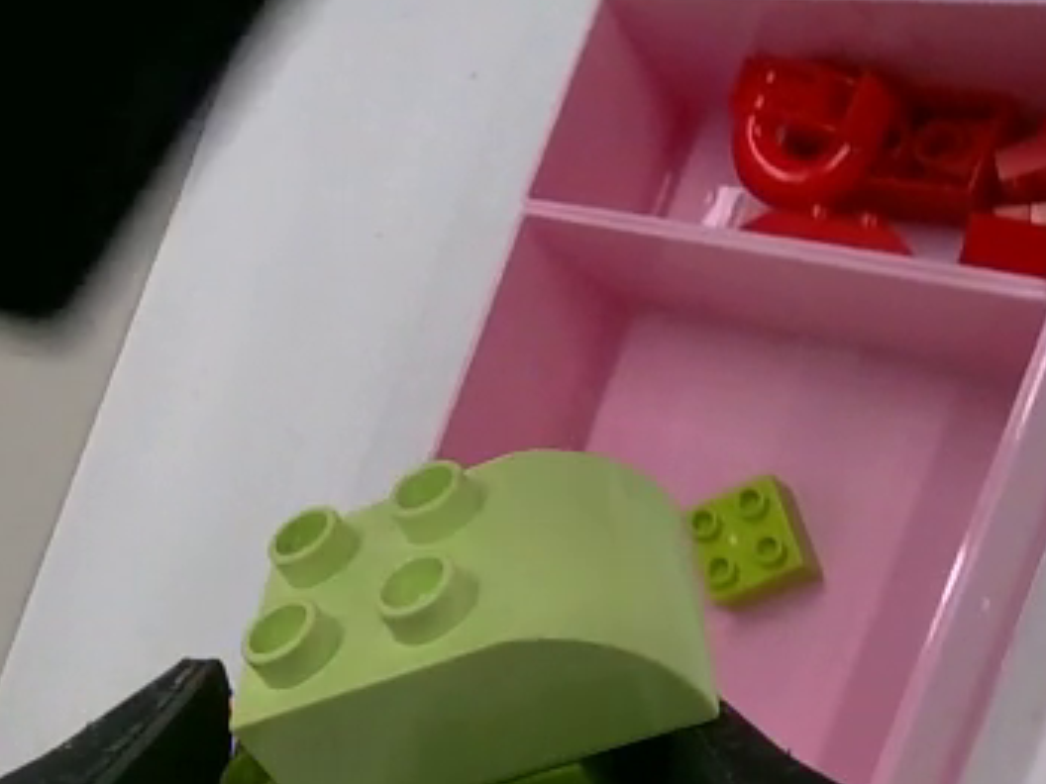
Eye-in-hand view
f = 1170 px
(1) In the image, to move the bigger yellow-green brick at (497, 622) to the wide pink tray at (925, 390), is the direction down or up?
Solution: up
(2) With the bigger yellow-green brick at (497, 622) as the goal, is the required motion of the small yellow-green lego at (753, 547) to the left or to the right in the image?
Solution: left
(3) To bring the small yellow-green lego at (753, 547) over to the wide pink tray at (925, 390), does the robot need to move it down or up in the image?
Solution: up
